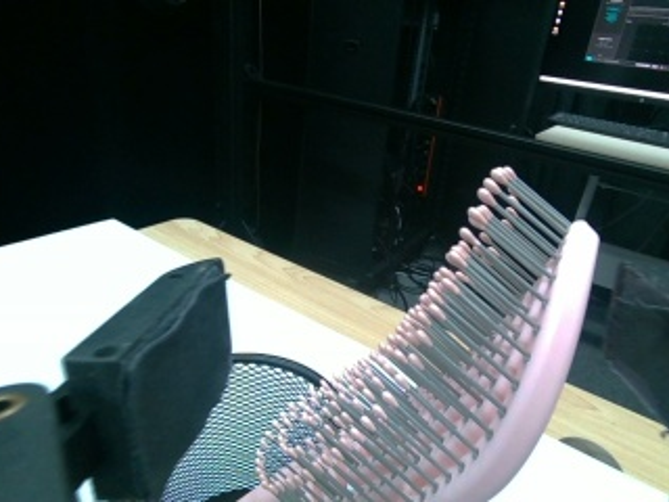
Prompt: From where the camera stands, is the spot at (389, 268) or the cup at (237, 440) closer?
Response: Pretty sure it's the cup at (237, 440).

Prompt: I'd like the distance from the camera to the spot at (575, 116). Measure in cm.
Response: It's 126.7 cm away.

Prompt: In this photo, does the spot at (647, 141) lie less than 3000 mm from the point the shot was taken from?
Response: yes

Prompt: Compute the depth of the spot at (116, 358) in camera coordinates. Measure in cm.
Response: It's 6.2 cm away.

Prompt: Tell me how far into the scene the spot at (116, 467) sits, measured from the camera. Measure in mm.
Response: It's 65 mm away.

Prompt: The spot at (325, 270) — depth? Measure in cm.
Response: 171.8 cm.

